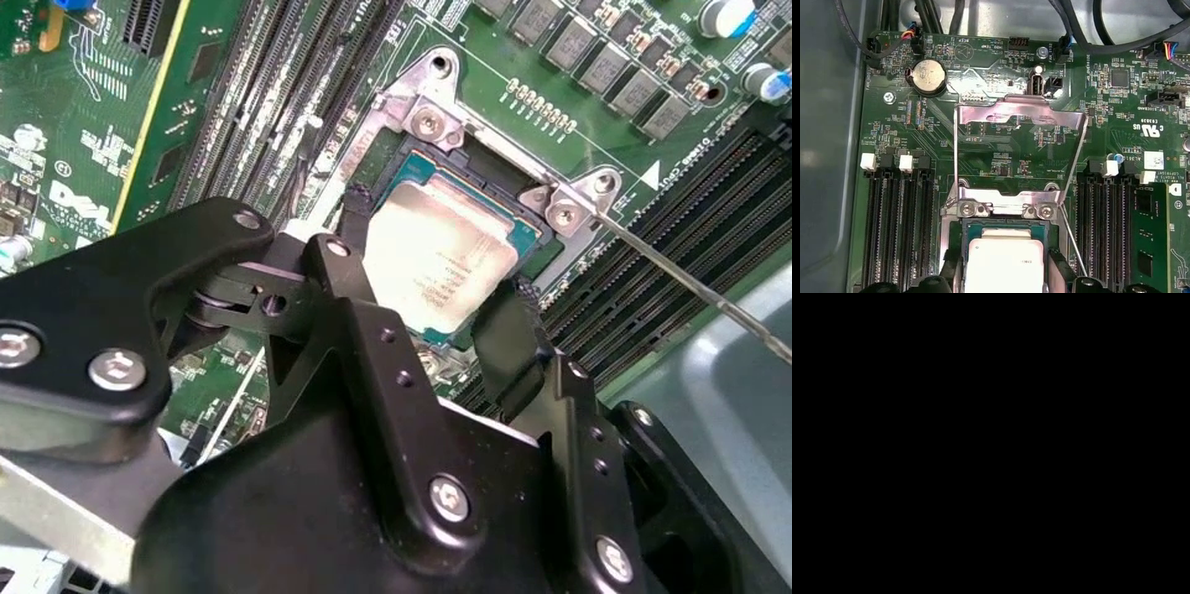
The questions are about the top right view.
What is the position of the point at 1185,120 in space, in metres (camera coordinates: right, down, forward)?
(0.125, -0.017, 0.178)

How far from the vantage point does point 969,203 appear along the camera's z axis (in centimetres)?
15.6

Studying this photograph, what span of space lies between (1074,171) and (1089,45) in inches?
2.99

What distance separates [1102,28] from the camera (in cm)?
18.4

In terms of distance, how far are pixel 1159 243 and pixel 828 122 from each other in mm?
180

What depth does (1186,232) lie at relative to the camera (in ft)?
0.558

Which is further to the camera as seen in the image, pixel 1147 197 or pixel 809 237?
pixel 1147 197

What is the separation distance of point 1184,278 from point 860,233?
0.650 ft

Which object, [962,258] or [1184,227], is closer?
[962,258]

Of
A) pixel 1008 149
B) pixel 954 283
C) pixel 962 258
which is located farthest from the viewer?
pixel 1008 149

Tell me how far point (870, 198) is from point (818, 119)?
5.4 cm

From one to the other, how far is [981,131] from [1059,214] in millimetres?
69

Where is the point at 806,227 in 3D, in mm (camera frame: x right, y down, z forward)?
(-84, 37, 117)

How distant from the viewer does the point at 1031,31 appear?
0.627ft

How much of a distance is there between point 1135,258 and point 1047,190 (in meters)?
0.063

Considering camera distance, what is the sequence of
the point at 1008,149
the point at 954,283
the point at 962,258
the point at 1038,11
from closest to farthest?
the point at 954,283 < the point at 962,258 < the point at 1008,149 < the point at 1038,11

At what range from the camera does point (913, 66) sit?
16.4cm

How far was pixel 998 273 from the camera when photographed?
0.145m

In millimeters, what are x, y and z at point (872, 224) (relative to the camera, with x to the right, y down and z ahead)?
(-70, 45, 153)

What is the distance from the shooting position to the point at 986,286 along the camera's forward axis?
144 mm

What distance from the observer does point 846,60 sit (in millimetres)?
147

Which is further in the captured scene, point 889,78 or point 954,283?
point 889,78

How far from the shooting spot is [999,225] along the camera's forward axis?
0.509ft
